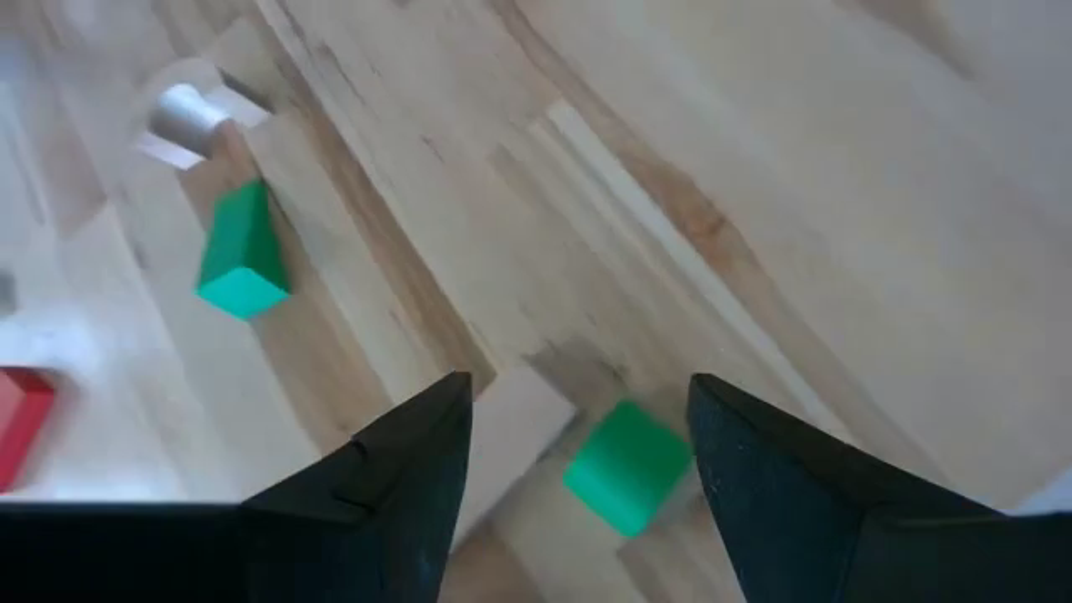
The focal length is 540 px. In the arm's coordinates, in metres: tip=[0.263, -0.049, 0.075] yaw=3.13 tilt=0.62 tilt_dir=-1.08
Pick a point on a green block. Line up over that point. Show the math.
Green block: at (628, 466)
Spot straight below the gripper: (652, 403)
Gap right in the picture ≈ -0.006 m
Gap up in the picture ≈ -0.021 m
Picture right, in the arm's axes = (cos(yaw), sin(yaw)) = (cos(3.13), sin(3.13)) = (-1.000, 0.012)
Picture up, in the arm's axes = (-sin(yaw), cos(yaw)) = (-0.012, -1.000)
Move = gap right * picture right + gap up * picture up = -0.006 * (-1.000, 0.012) + (-0.021) * (-0.012, -1.000) = (0.006, 0.021) m
Target = tip + move = (0.263, -0.049) + (0.006, 0.021) = (0.269, -0.028) m
Distance to move = sqrt(0.006^2 + 0.021^2) = 0.022 m
Lined up before the move (within 0.02 m)? 0.022 >= 0.02, so no
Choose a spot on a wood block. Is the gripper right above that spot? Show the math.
Wood block: at (521, 417)
Spot straight below the gripper: (652, 403)
Gap right in the picture ≈ -0.045 m
Gap up in the picture ≈ -0.006 m
Picture right, in the arm's axes = (cos(yaw), sin(yaw)) = (cos(3.13), sin(3.13)) = (-1.000, 0.012)
Picture up, in the arm's axes = (-sin(yaw), cos(yaw)) = (-0.012, -1.000)
Move = gap right * picture right + gap up * picture up = -0.045 * (-1.000, 0.012) + (-0.006) * (-0.012, -1.000) = (0.045, 0.005) m
Target = tip + move = (0.263, -0.049) + (0.045, 0.005) = (0.308, -0.044) m
Distance to move = sqrt(0.045^2 + 0.005^2) = 0.045 m
Lined up (within 0.02 m)? 0.045 >= 0.02, so no
